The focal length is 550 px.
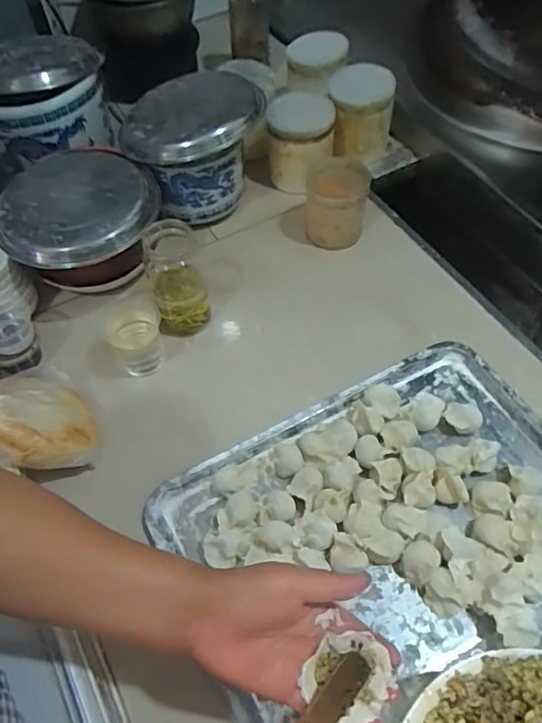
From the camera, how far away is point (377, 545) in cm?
52.5

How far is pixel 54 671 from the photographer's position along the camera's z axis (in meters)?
0.43

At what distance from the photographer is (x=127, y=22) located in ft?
3.04

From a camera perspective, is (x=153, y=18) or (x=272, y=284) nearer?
(x=272, y=284)

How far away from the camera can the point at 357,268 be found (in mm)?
778

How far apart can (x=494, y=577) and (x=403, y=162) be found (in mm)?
682

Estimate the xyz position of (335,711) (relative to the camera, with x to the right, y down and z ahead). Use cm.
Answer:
(4.4, 24.0, 35.3)

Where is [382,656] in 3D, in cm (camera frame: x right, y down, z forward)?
(8.1, 21.4, 37.8)

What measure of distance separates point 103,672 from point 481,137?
97.1 centimetres

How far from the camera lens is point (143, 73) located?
40.12 inches

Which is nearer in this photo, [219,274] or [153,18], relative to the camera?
[219,274]

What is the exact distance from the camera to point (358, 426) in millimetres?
609

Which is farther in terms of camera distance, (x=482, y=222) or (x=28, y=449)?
(x=482, y=222)

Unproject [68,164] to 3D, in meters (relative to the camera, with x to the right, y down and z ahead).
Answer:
(-0.266, -0.256, 0.745)

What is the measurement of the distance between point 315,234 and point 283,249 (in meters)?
0.05

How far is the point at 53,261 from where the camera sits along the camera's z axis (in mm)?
634

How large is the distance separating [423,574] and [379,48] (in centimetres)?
125.5

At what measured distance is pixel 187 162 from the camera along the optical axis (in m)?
0.72

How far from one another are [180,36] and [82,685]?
950 millimetres

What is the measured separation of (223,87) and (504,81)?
0.45 m

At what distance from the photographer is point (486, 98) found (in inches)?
36.74

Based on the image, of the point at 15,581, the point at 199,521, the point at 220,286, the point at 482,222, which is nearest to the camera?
the point at 15,581

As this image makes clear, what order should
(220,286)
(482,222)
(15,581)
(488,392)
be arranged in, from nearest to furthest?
(15,581) → (488,392) → (220,286) → (482,222)
